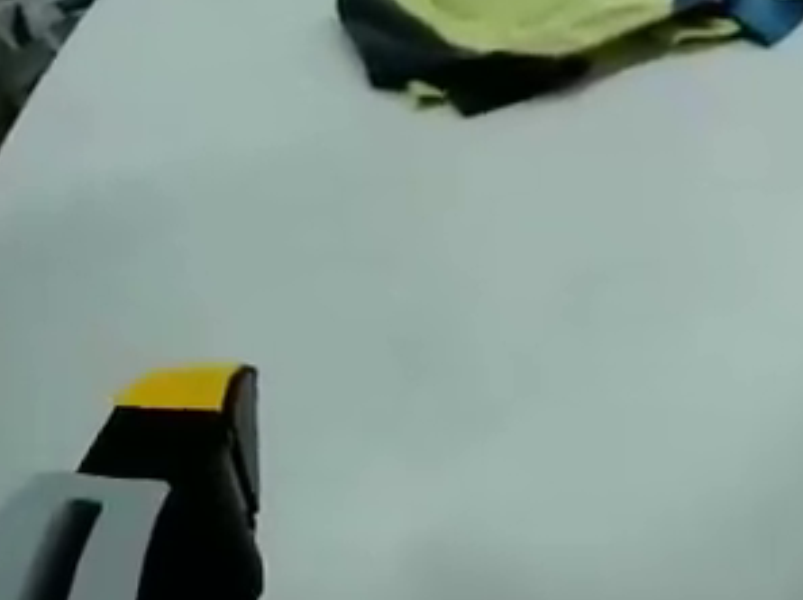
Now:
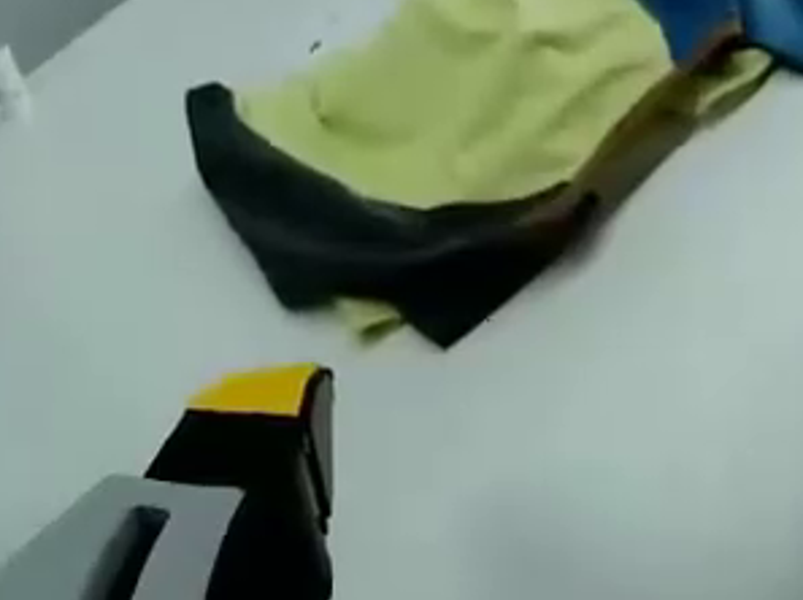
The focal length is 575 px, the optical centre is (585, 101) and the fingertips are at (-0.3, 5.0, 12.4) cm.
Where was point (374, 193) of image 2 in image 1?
[454, 39]
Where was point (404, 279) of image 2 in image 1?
[455, 71]
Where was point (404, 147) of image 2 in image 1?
[480, 20]
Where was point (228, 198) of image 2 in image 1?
[356, 20]
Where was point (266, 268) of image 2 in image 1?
[368, 65]
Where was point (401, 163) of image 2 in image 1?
[475, 27]
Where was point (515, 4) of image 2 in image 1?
out of view
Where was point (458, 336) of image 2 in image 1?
[477, 113]
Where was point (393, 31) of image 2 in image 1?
out of view
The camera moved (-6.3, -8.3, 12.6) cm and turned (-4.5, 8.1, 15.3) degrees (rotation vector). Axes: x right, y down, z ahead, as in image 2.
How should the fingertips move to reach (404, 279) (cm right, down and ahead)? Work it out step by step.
Match in image 1: (455, 71)
Lens distortion: large, but it has little effect on this depth
Corrected for the turn = (455, 71) rotated by (4.5, -8.1, -15.3) degrees = (356, 72)
Parallax in y = 72 − 279 = -207 px
Pixels from centre = 72 − 101 = -29 px
Depth = (focal length × move down − pixels from centre × move ahead) ÷ parallax = (575 × (-8.3) − (-29) × 12.6) ÷ (-207) = (-4772.5 − (-365.4)) ÷ (-207) = -4407.1 ÷ (-207) = 21.3 cm
Right of the camera ≈ -7.2 cm
Down from the camera ≈ 7.1 cm
From the fingertips = (right, down, depth) − fingertips = (-7.2, 7.1, 21.3) − (-0.3, 5.0, 12.4) = (-6.9, 2.1, 8.9) cm
Would closing now pinch that exact spot? no
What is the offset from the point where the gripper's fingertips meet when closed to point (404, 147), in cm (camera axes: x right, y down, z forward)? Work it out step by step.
Match in image 1: (480, 20)
Lens distortion: small
Corrected for the turn = (480, 20) rotated by (4.5, -8.1, -15.3) degrees = (367, 13)
Parallax in y = 13 − 147 = -134 px
Pixels from centre = 13 − 101 = -88 px
Depth = (focal length × move down − pixels from centre × move ahead) ÷ parallax = (575 × (-8.3) − (-88) × 12.6) ÷ (-134) = (-4772.5 − (-1108.8)) ÷ (-134) = -3663.7 ÷ (-134) = 27.3 cm
Right of the camera ≈ -8.9 cm
Down from the camera ≈ 2.3 cm
From the fingertips = (right, down, depth) − fingertips = (-8.9, 2.3, 27.3) − (-0.3, 5.0, 12.4) = (-8.6, -2.7, 14.9) cm
Would closing now pinch that exact spot? no
